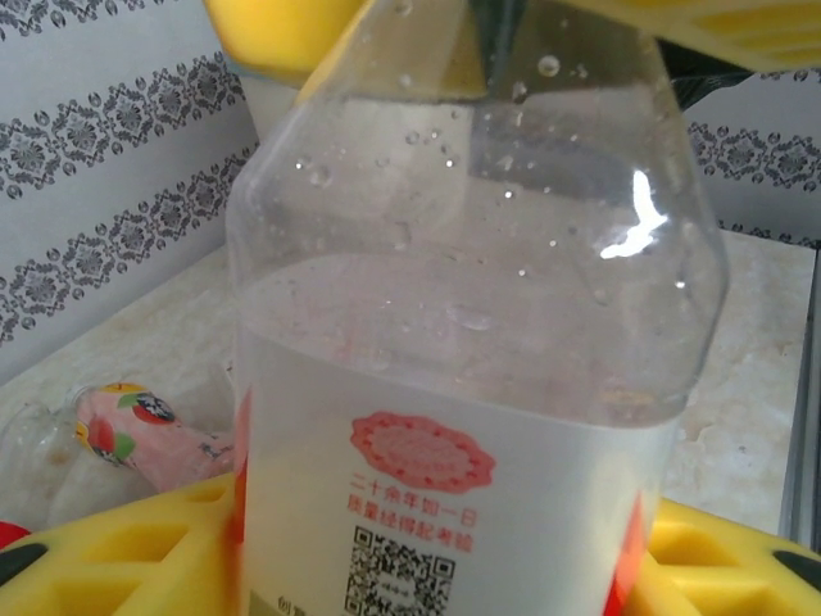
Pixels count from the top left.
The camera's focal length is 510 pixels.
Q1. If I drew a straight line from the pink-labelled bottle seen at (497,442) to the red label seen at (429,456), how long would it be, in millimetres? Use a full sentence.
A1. The 3D distance between the pink-labelled bottle seen at (497,442) and the red label seen at (429,456) comes to 7mm.

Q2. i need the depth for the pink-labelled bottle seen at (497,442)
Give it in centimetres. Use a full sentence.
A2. From where the picture was taken, the pink-labelled bottle seen at (497,442) is about 4.9cm away.

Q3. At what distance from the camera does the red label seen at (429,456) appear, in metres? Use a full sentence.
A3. The distance between the lens and the red label seen at (429,456) is 0.050m.

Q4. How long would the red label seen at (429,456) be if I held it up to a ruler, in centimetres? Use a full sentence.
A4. At its longest, the red label seen at (429,456) measures roughly 1.5cm.

